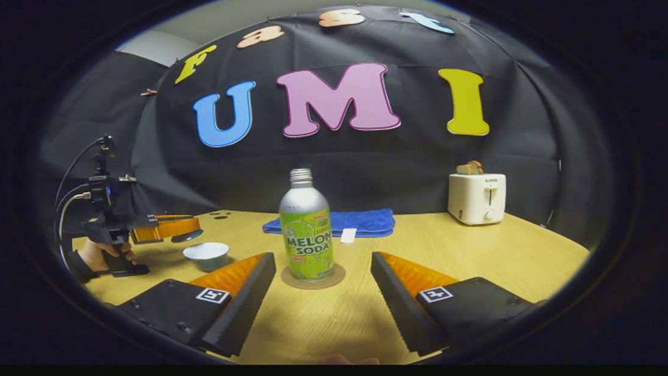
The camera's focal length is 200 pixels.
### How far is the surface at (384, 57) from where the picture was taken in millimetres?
About 456 millimeters

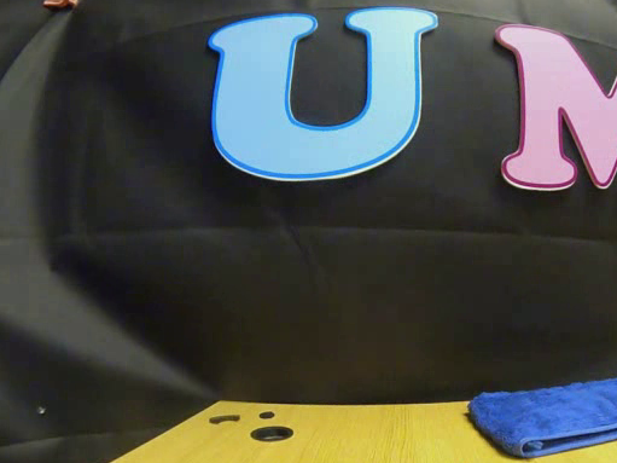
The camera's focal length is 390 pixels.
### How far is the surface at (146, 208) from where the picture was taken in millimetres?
About 538 millimeters

